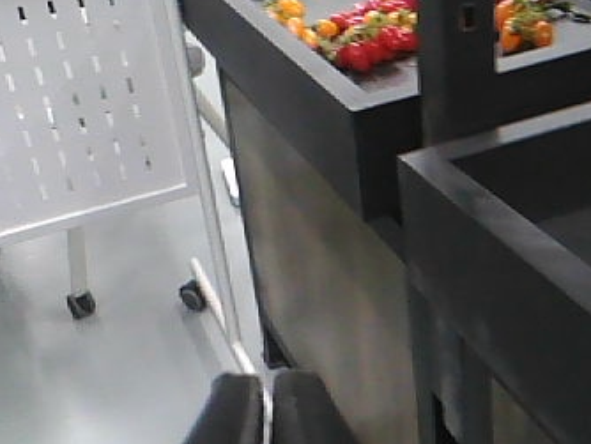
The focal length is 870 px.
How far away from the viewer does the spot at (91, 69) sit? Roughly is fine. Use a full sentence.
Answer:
From the viewpoint of this photo, the spot at (91, 69) is 1.2 m away.
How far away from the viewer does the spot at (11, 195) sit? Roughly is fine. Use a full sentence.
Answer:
The spot at (11, 195) appears at a camera distance of 1.3 m.
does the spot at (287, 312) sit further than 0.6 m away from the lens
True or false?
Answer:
true
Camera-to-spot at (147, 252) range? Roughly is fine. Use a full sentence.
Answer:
The spot at (147, 252) has a depth from the camera of 2.0 m.
